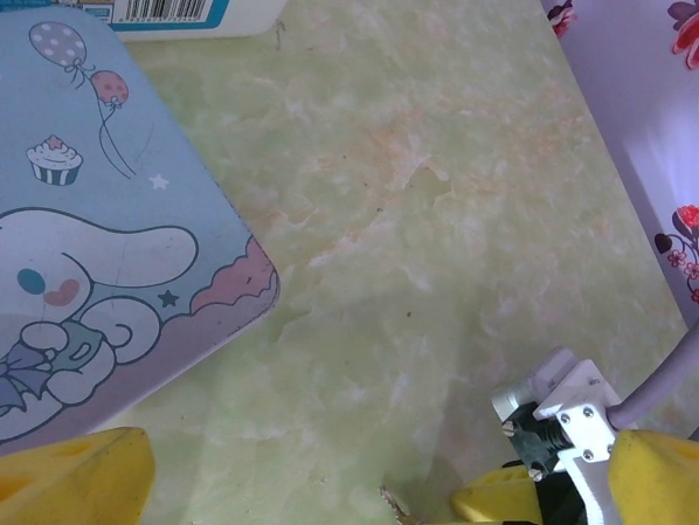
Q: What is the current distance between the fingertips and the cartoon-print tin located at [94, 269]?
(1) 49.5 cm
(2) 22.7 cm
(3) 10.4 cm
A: 3
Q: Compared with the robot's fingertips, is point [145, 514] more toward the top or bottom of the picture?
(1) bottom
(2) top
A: 1
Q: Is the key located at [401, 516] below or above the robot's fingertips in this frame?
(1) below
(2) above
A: 1
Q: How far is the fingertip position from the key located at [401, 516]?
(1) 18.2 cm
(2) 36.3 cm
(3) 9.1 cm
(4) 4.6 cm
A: 1
